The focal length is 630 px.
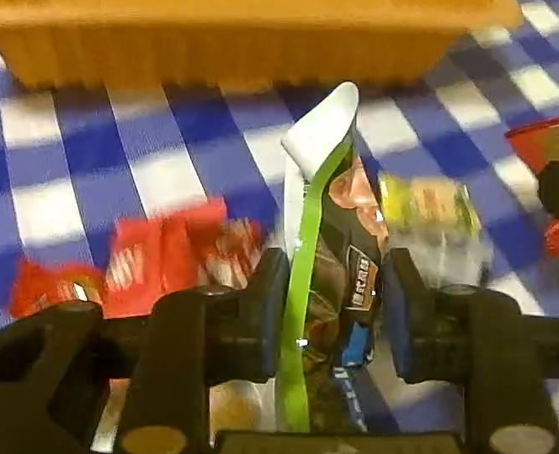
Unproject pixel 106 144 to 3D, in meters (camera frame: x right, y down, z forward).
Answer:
(-0.081, -0.036, 0.283)

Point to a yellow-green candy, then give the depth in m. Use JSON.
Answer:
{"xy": [427, 204], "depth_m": 0.270}

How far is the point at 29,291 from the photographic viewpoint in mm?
219

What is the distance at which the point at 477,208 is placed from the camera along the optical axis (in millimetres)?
286

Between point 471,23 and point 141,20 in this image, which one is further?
point 471,23

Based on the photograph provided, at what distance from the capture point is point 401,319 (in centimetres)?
10.9

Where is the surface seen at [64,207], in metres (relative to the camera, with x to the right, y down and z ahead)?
(-0.093, -0.006, 0.262)

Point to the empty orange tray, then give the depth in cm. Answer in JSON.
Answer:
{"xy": [220, 49], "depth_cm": 27.7}

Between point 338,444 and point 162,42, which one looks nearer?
point 338,444

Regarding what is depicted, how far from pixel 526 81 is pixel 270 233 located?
0.620ft

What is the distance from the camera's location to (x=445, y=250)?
242mm

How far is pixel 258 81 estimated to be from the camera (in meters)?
0.309

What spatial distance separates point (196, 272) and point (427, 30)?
0.517 feet

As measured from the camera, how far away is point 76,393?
8.2 cm

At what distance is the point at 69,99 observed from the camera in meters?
0.296

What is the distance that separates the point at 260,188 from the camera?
0.279 m

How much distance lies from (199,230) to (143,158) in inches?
2.89

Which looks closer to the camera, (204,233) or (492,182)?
(204,233)

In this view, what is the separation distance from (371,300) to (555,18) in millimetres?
332
